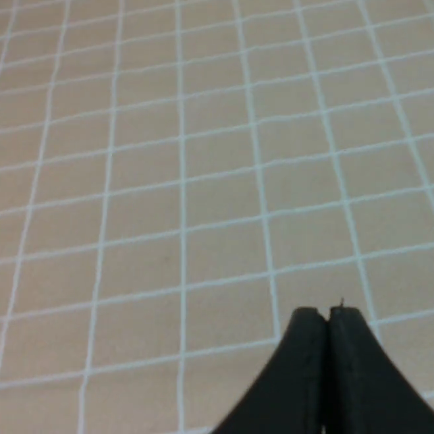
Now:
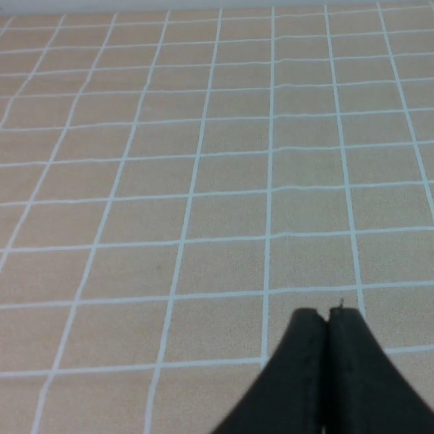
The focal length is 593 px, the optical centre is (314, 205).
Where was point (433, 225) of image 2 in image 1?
[423, 185]
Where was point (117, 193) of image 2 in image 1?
[111, 187]
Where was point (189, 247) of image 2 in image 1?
[190, 236]
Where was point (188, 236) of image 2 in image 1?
[188, 224]
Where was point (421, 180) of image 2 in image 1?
[407, 138]
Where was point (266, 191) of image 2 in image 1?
[255, 168]
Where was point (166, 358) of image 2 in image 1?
[188, 348]
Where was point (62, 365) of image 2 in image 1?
[94, 364]
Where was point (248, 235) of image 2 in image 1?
[246, 217]
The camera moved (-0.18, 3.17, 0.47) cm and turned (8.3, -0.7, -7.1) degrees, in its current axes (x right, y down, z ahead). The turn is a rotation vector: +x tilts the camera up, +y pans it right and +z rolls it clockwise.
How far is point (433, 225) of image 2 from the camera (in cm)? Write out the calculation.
Same point in image 1: (423, 185)
Lens distortion: small
With the camera's turn undone = (423, 185) rotated by (-8.3, 0.7, 7.1) degrees = (428, 285)
Shift in y = 285 − 225 = 60 px
Pixels from centre = 285 − 205 = 80 px
Depth = (focal length × move down − pixels from centre × move ahead) ÷ shift = (593 × 3.17 − 80 × 0.47) ÷ 60 = (1879.81 − 37.6) ÷ 60 = 1842.21 ÷ 60 = 30.7 cm
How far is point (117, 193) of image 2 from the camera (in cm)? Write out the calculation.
Same point in image 1: (111, 187)
Lens distortion: small
With the camera's turn undone = (111, 187) rotated by (-8.3, 0.7, 7.1) degrees = (117, 248)
Shift in y = 248 − 193 = 55 px
Pixels from centre = 248 − 205 = 43 px
Depth = (focal length × move down − pixels from centre × move ahead) ÷ shift = (593 × 3.17 − 43 × 0.47) ÷ 55 = (1879.81 − 20.21) ÷ 55 = 1859.6 ÷ 55 = 33.8 cm
